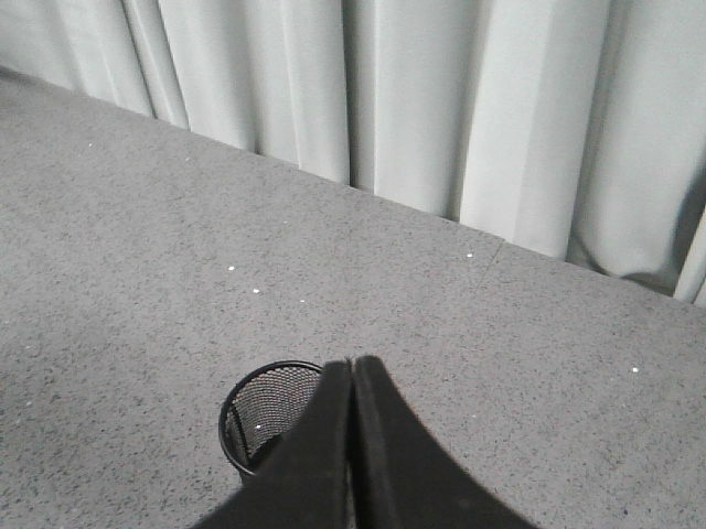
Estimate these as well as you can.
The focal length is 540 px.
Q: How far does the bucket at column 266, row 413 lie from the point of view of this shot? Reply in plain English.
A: It's about 16.6 inches away.
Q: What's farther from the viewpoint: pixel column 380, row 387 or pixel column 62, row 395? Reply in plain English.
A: The more distant is pixel column 62, row 395.
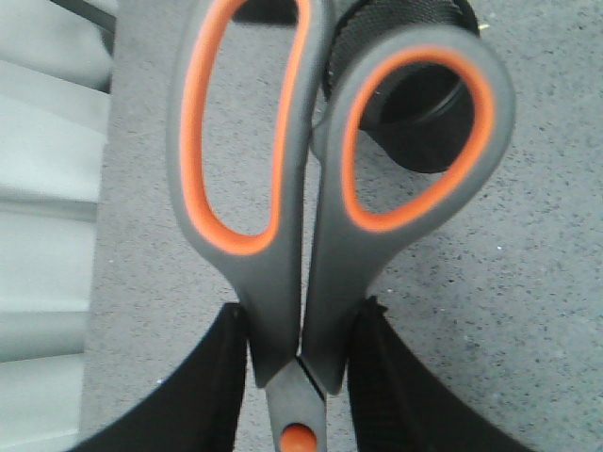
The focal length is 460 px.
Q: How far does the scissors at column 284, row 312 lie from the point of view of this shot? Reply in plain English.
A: It's about 4.3 inches away.
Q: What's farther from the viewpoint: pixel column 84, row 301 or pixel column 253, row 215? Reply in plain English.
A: The more distant is pixel column 84, row 301.
